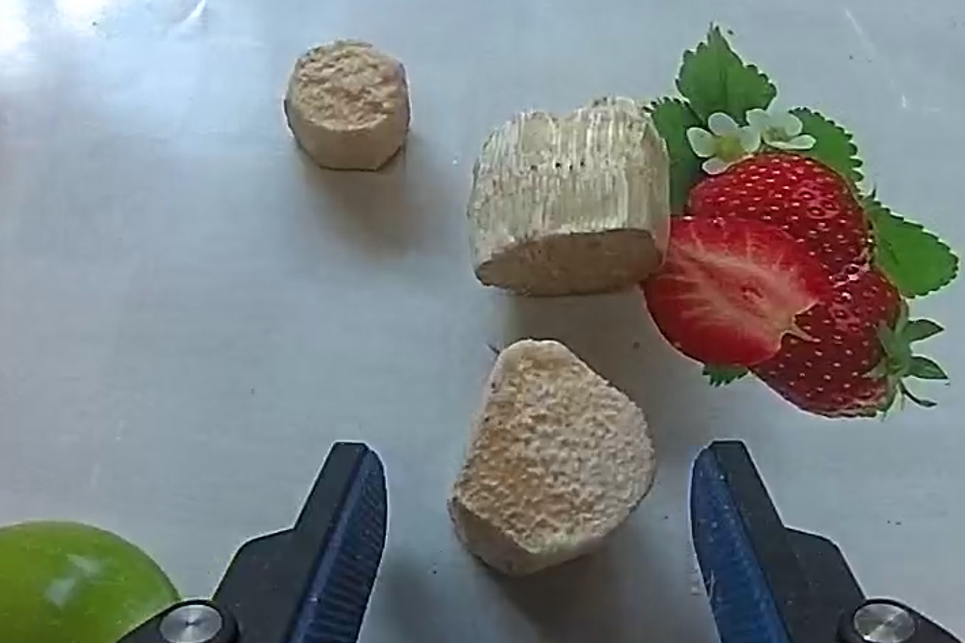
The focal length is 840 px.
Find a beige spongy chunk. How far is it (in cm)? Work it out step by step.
Location: (559, 462)
Edge pixels: (470, 437), (643, 496)
Span in pixels = sqrt((643 - 470)^2 + (496 - 437)^2) = 183 px
Real span: about 2.5 cm
Distance = focal length * real span / span in pixels = 840 * 2.5 / 183 = 11.5 cm
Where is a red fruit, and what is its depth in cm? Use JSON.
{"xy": [731, 291], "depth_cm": 16.3}
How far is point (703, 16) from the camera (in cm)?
20.1
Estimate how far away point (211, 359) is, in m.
0.143
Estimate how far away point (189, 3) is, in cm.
18.6
